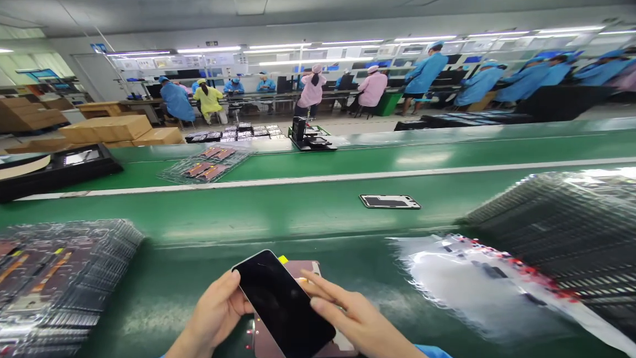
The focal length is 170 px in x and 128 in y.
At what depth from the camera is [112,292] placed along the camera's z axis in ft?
0.730

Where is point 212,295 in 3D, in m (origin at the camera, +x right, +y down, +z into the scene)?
(-0.138, 0.214, 0.196)

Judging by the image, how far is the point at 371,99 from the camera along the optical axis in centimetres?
433.6

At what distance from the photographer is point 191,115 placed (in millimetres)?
3004

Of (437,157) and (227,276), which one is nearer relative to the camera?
(227,276)

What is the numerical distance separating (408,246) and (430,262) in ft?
0.179

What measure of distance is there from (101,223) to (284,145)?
934 millimetres

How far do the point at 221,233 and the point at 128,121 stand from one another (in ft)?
6.719

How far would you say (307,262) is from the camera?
0.399 meters

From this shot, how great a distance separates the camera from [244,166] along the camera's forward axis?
0.755m

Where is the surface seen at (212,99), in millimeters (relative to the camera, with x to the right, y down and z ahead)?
(-1928, -2003, 2899)

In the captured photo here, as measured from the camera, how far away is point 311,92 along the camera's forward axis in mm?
3647

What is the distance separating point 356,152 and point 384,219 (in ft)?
1.830

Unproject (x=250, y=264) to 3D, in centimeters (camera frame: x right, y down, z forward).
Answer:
(-14.1, 24.7, 34.0)

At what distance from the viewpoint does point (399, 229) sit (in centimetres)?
57.3

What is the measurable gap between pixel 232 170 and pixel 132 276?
56.4cm

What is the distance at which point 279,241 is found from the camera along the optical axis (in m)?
0.435

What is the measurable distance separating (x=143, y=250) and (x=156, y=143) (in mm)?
1770

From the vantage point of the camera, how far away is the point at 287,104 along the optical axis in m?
4.752
